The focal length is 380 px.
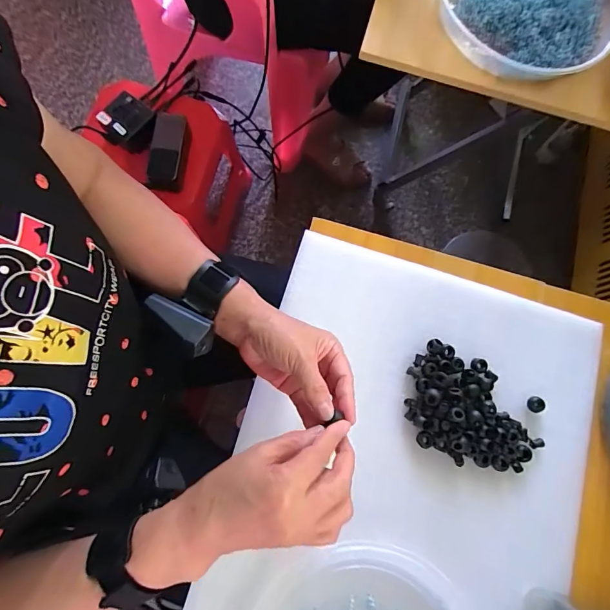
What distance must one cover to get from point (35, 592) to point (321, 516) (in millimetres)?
219

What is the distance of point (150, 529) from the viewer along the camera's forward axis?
290 mm

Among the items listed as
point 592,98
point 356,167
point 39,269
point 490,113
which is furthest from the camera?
point 490,113

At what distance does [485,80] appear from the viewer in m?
0.524

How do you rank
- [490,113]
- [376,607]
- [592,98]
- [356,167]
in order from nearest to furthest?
1. [376,607]
2. [592,98]
3. [356,167]
4. [490,113]

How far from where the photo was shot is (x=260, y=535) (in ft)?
0.925

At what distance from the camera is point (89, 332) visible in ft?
0.960

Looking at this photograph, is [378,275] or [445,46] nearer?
[378,275]

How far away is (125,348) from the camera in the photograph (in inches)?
13.79

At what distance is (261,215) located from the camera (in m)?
1.081

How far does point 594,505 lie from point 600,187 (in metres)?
1.063

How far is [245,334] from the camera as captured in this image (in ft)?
1.222

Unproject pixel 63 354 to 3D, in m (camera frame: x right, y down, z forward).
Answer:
(-0.170, 0.035, 0.270)

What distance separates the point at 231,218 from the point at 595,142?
1.143 metres

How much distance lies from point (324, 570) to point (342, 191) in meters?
0.957

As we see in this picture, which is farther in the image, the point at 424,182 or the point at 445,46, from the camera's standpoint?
the point at 424,182

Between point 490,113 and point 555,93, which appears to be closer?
point 555,93

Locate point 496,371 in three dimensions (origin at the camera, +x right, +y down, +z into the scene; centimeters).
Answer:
(22.6, 7.9, 45.1)

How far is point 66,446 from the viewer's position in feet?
0.931

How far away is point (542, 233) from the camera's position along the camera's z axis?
1.010 metres

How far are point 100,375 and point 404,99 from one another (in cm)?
128.5

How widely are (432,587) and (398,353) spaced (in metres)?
0.240

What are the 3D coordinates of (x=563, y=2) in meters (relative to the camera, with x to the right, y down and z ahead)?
(0.351, -0.409, 0.519)
